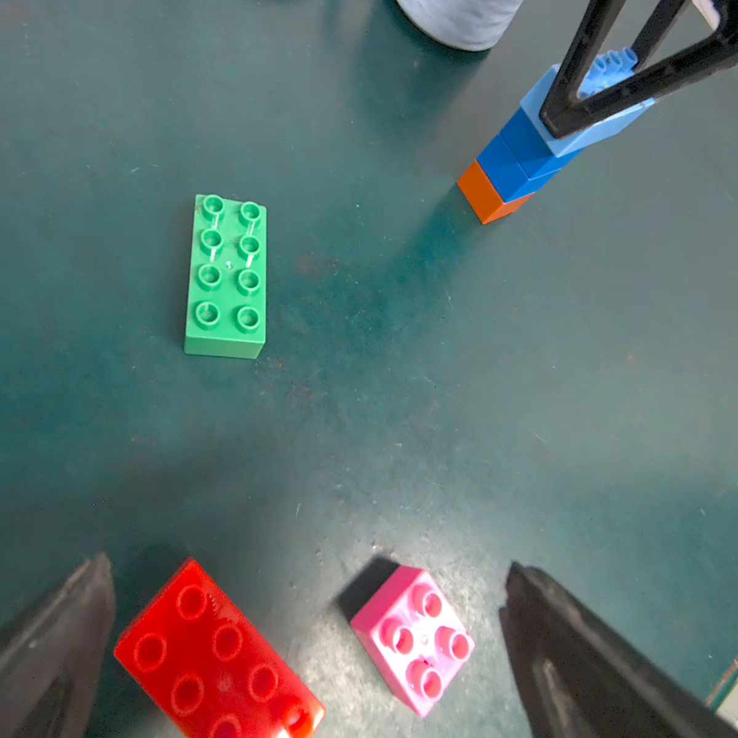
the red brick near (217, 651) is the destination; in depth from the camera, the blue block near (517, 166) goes closer
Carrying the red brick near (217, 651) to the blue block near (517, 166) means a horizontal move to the right in the frame.
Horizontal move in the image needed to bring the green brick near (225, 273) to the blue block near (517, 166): right.
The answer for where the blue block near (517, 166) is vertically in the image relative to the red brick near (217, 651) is up.
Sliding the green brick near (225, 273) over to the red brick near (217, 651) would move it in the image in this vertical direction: down.
